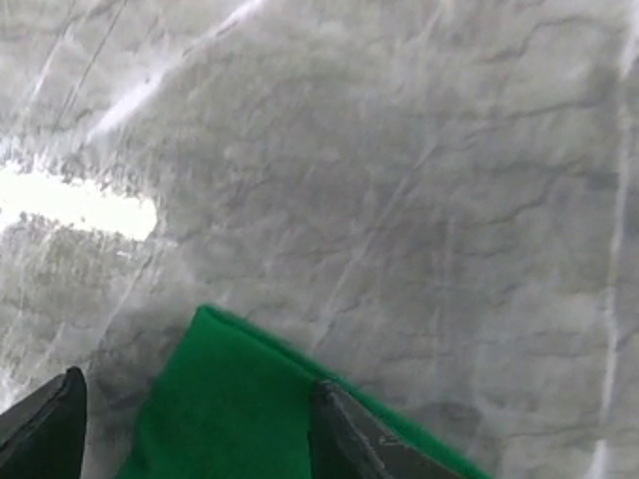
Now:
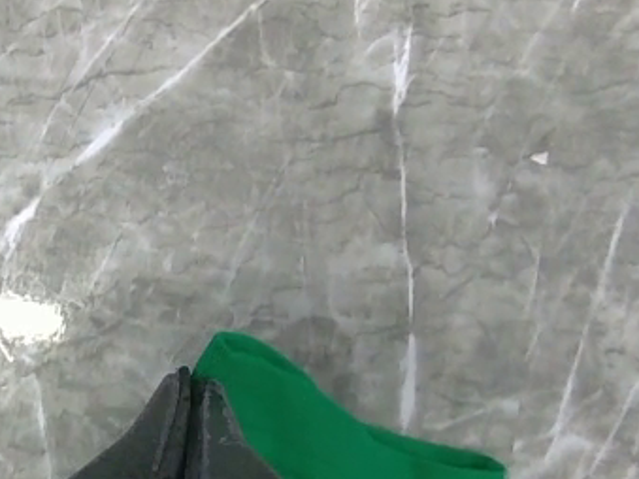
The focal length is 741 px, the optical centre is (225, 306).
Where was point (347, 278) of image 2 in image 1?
[508, 346]
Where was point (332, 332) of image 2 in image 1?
[473, 429]
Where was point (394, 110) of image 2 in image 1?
[625, 68]
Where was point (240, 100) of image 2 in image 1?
[359, 44]
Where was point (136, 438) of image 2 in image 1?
on the gripper
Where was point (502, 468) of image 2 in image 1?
out of view
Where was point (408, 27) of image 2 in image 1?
out of view
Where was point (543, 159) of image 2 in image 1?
out of view
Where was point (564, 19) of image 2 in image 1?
out of view
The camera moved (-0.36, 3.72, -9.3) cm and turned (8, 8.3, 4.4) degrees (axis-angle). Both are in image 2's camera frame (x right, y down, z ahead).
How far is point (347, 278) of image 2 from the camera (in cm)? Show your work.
In image 1: (508, 346)
Lens distortion: small
With the camera's turn undone = (508, 346) rotated by (-8, -8.3, -4.4) degrees = (400, 430)
Parallax in y = 430 - 278 = 152 px
Pixels from centre = 430 - 306 = 124 px
Depth = (focal length * move down - pixels from centre * move ahead) / parallax = (741 * 3.72 - 124 * (-9.3)) / 152 = (2756.52 - (-1153.2)) / 152 = 3909.72 / 152 = 25.7 cm
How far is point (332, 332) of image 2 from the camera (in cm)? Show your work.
In image 1: (473, 429)
Lens distortion: small
With the camera's turn undone = (473, 429) rotated by (-8, -8.3, -4.4) degrees = (377, 516)
Parallax in y = 516 - 332 = 184 px
Pixels from centre = 516 - 306 = 210 px
Depth = (focal length * move down - pixels from centre * move ahead) / parallax = (741 * 3.72 - 210 * (-9.3)) / 184 = (2756.52 - (-1953)) / 184 = 4709.52 / 184 = 25.6 cm
